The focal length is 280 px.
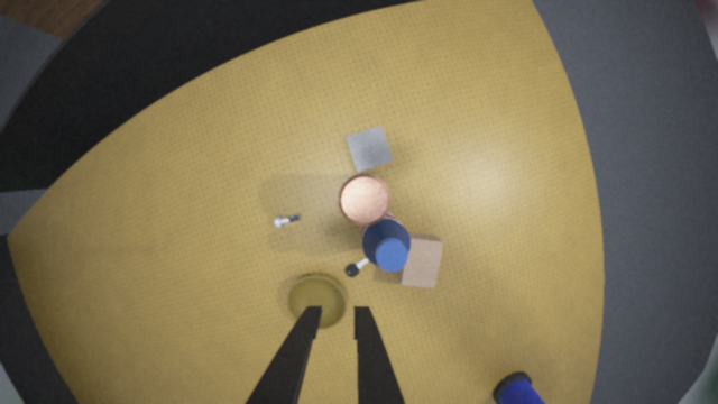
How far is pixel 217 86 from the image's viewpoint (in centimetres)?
39.1

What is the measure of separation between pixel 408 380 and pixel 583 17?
1818mm

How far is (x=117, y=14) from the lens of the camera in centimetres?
28.4

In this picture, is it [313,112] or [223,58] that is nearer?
[313,112]

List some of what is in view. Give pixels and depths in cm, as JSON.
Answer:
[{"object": "key", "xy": [355, 268], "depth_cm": 41.5}, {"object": "box", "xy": [421, 262], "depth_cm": 36.8}, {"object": "bolt", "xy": [285, 220], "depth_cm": 39.6}, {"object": "tile", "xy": [369, 148], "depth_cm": 39.6}, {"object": "bowl", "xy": [316, 296], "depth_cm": 41.7}, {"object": "bottle", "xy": [388, 248], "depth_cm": 25.5}]

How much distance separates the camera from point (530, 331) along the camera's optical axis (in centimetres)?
43.4

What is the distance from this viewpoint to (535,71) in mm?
392

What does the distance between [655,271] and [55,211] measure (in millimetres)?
2852

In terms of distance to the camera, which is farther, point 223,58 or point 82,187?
point 223,58

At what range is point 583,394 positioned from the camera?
46.1 cm

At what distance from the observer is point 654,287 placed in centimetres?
108.1

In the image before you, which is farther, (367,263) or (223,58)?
(223,58)

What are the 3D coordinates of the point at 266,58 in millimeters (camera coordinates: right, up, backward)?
(-147, 226, -388)

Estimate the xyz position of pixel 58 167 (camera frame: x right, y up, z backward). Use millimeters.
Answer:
(-1129, 129, -612)

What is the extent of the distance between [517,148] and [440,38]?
0.219m

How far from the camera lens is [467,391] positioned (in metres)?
0.444

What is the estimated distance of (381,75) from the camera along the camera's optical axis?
1.289 feet

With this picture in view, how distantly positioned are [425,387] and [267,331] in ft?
1.023
